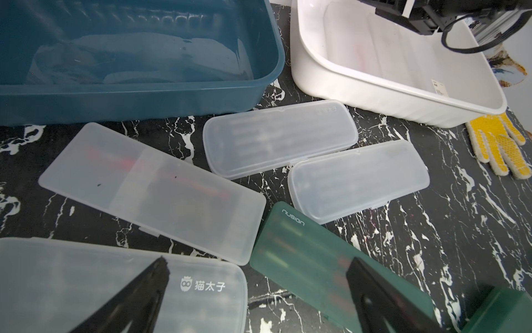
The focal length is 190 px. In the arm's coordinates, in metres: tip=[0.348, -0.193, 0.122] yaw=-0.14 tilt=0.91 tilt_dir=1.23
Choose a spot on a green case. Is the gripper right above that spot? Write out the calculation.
Green case: pixel (302, 260)
Where the gripper would land: (236, 259)
Error right in the image ≈ 0.067 m
Error up in the image ≈ -0.002 m
Image right, in the arm's axes = (cos(yaw), sin(yaw)) = (cos(-0.14), sin(-0.14)) = (0.990, -0.140)
Image up, in the arm's axes = (-sin(yaw), cos(yaw)) = (0.140, 0.990)
Move = error right * image right + error up * image up = 0.067 * (0.990, -0.140) + (-0.002) * (0.140, 0.990) = (0.066, -0.011) m
New position = tip + move = (0.348, -0.193) + (0.066, -0.011) = (0.414, -0.204) m
Length of the move = sqrt(0.066^2 + (-0.011)^2) = 0.067 m
Lined up (within 0.02 m)? 0.067 >= 0.02, so no
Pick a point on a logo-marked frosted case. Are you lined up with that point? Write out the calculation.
Logo-marked frosted case: pixel (86, 287)
Where the gripper would land: (236, 259)
Error right in the image ≈ -0.123 m
Error up in the image ≈ -0.019 m
Image right, in the arm's axes = (cos(yaw), sin(yaw)) = (cos(-0.14), sin(-0.14)) = (0.990, -0.140)
Image up, in the arm's axes = (-sin(yaw), cos(yaw)) = (0.140, 0.990)
Move = error right * image right + error up * image up = -0.123 * (0.990, -0.140) + (-0.019) * (0.140, 0.990) = (-0.124, -0.002) m
New position = tip + move = (0.348, -0.193) + (-0.124, -0.002) = (0.224, -0.195) m
Length of the move = sqrt((-0.124)^2 + (-0.002)^2) = 0.124 m
Lined up (within 0.02 m)? 0.124 >= 0.02, so no
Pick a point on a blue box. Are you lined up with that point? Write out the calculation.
Blue box: pixel (129, 95)
Where the gripper would land: (236, 259)
Error right in the image ≈ -0.106 m
Error up in the image ≈ 0.124 m
Image right, in the arm's axes = (cos(yaw), sin(yaw)) = (cos(-0.14), sin(-0.14)) = (0.990, -0.140)
Image up, in the arm's axes = (-sin(yaw), cos(yaw)) = (0.140, 0.990)
Move = error right * image right + error up * image up = -0.106 * (0.990, -0.140) + 0.124 * (0.140, 0.990) = (-0.088, 0.138) m
New position = tip + move = (0.348, -0.193) + (-0.088, 0.138) = (0.260, -0.055) m
Length of the move = sqrt((-0.088)^2 + 0.138^2) = 0.164 m
Lined up (within 0.02 m)? 0.164 >= 0.02, so no
